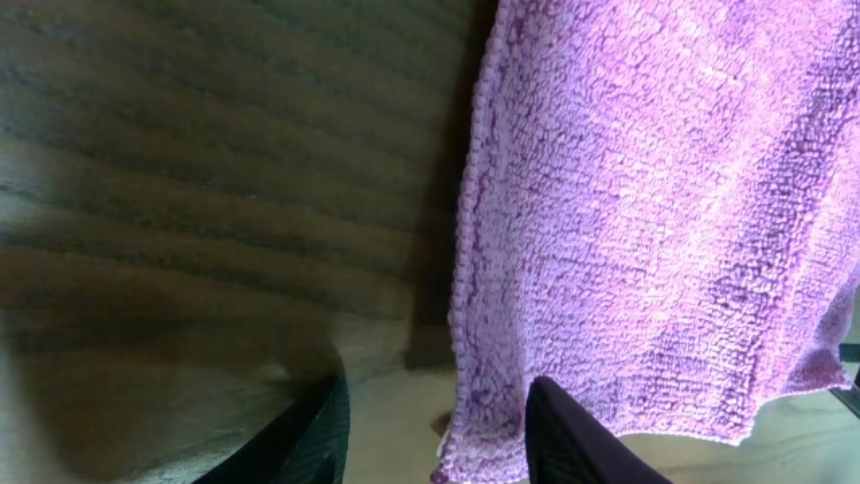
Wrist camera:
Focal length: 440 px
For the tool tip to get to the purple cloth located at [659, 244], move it 6.8 cm right, 1.4 cm up and 4.6 cm forward.
